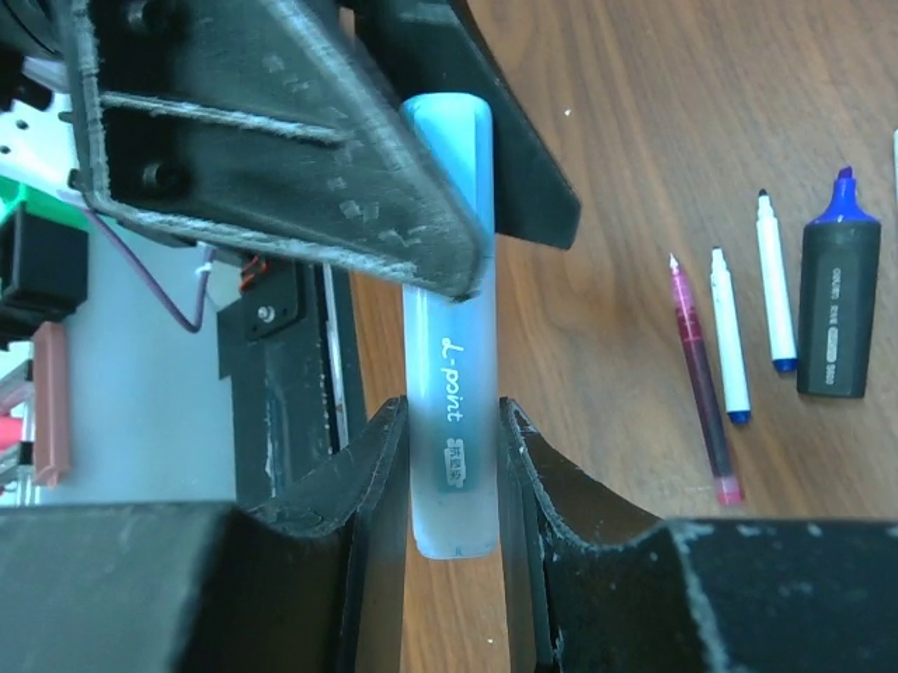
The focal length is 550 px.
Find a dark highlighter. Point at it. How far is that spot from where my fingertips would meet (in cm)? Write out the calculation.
Where the fingertips would meet: pixel (454, 411), depth ≈ 14.9 cm
Dark highlighter: pixel (839, 310), depth ≈ 22.5 cm
Ahead = object depth - fingertip depth = 22.5 - 14.9 = 7.6 cm
Right of the fingertips ≈ 15.8 cm
Down from the fingertips ≈ -3.2 cm
Distance = √(ahead² + right² + down²) = √(7.6² + 15.8² + (-3.2)²) = 17.8 cm
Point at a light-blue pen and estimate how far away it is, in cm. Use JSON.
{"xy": [453, 421], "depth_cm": 13.9}
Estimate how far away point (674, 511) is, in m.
0.261
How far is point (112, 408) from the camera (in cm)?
59.7
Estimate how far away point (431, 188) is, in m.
0.099
